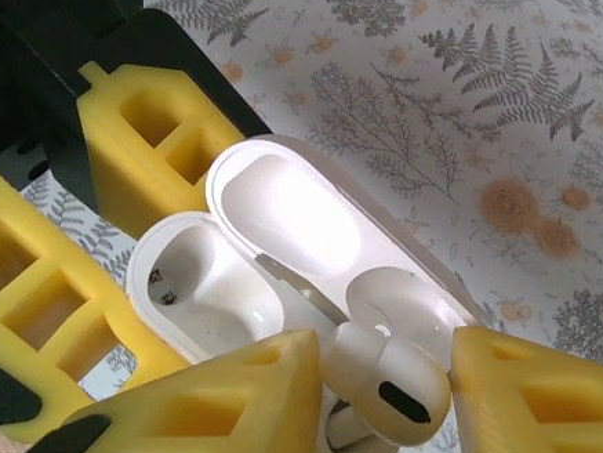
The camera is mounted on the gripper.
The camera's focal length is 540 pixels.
1. From the tips of the fingers, how far forward along the approach axis is the charging case seen at (282, 203)? Round it.
In the pointing direction, the distance still to close between the jaws and the charging case seen at (282, 203) is 1 cm.
2. If the gripper were to line up with the charging case seen at (282, 203), would it shift left or right?
With the gripper as reference, the charging case seen at (282, 203) sits to the left.
